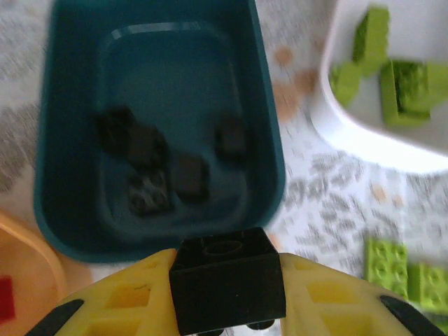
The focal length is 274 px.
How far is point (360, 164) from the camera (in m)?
0.256
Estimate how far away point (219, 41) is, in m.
0.284
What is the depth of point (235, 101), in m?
0.266
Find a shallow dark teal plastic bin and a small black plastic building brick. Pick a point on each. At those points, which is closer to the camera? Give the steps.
Shallow dark teal plastic bin: pixel (106, 242), depth ≈ 20.6 cm
Small black plastic building brick: pixel (225, 266), depth ≈ 7.1 cm
Compare the depths: 7.1 < 20.6
Closer: small black plastic building brick
